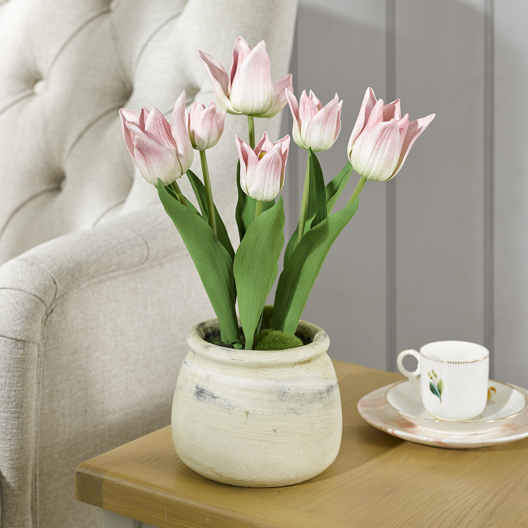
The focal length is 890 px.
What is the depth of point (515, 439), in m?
0.857
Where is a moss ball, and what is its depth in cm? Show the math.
Pixel: (275, 340)
Edges: (253, 340), (302, 341)
Size in pixels = sqrt((302 - 253)**2 + (341 - 340)**2) = 49 px
True size ~ 4.4 cm
Distance from the camera = focal length * true size / size in pixels = 890 * 4.4 / 49 = 79.9 cm
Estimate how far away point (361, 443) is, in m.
0.897
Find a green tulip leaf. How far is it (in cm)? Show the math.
Pixel: (206, 262)
Edges: (159, 179), (239, 342)
Size in pixels = sqrt((239 - 159)**2 + (342 - 179)**2) = 182 px
True size ~ 16.1 cm
Distance from the camera = focal length * true size / size in pixels = 890 * 16.1 / 182 = 78.7 cm
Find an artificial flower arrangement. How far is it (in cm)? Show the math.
Pixel: (263, 187)
Edges: (232, 345), (286, 75)
Size in pixels = sqrt((286 - 232)**2 + (345 - 75)**2) = 275 px
True size ~ 23.7 cm
Distance from the camera = focal length * true size / size in pixels = 890 * 23.7 / 275 = 76.7 cm
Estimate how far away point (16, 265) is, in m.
0.958
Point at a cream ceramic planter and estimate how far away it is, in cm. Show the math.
Pixel: (257, 411)
Edges: (173, 406), (341, 414)
Size in pixels = sqrt((341 - 173)**2 + (414 - 406)**2) = 168 px
True size ~ 14.7 cm
Distance from the camera = focal length * true size / size in pixels = 890 * 14.7 / 168 = 77.9 cm
